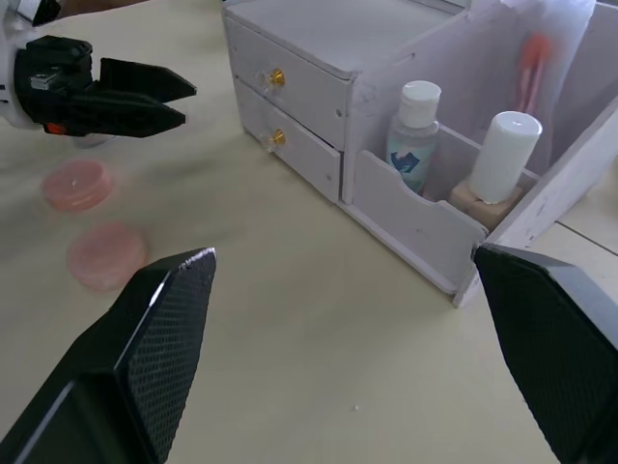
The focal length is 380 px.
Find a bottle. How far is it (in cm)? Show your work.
Location: (412, 134)
Edge pixels: (401, 175), (430, 82)
Size in pixels = sqrt((430 - 401)^2 + (175 - 82)^2) = 97 px
Physical size: about 5.8 cm
Distance = focal length * physical size / size in pixels = 380 * 5.8 / 97 = 22.7 cm
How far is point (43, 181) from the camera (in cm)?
33.2
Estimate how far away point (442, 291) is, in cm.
26.4
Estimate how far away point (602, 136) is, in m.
0.236
